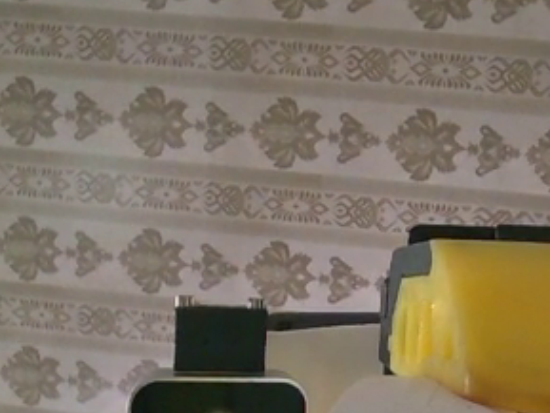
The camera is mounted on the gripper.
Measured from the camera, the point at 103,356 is 82.9 centimetres away.
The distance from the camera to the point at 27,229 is 83.5 centimetres.
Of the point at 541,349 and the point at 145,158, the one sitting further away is the point at 145,158.
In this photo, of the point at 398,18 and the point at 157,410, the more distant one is the point at 398,18.
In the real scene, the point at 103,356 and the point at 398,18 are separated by 46.9 centimetres, point to point.
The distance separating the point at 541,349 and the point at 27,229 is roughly 79.5 centimetres.
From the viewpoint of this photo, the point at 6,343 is 85.7 centimetres away.
